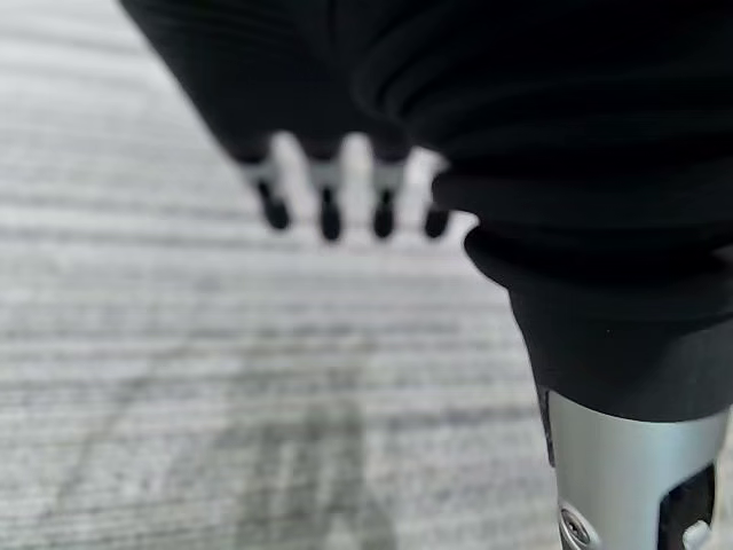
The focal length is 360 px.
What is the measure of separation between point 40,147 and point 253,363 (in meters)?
0.28

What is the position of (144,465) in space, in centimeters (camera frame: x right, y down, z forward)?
(-12.8, 9.5, 20.1)

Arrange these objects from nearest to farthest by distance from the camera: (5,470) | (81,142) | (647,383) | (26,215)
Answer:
(647,383) < (5,470) < (26,215) < (81,142)

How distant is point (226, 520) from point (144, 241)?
21.4 cm

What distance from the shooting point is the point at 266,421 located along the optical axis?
0.23 meters

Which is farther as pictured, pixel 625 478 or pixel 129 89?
pixel 129 89

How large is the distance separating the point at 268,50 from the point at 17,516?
0.25 m

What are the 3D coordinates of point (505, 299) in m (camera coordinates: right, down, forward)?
(0.122, 0.004, 0.334)

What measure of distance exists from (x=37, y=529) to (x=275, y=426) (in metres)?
0.12

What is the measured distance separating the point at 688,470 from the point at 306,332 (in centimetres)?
22.6

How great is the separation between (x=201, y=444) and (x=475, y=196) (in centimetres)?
21.6

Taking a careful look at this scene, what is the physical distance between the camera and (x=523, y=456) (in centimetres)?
25.1

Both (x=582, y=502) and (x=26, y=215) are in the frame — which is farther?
(x=26, y=215)

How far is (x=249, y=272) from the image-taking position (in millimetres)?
290

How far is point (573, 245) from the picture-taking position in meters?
0.07

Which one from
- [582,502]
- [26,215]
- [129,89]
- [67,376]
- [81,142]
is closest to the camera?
[582,502]

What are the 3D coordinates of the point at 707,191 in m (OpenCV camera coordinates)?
(0.050, -0.016, 0.054)

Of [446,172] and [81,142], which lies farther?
[81,142]

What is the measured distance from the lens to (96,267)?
10.34 inches

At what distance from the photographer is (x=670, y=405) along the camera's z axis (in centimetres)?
7.4

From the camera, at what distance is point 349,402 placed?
246 mm

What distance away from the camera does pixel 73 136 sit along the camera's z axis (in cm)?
32.7

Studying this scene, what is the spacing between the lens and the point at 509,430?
26.0 centimetres
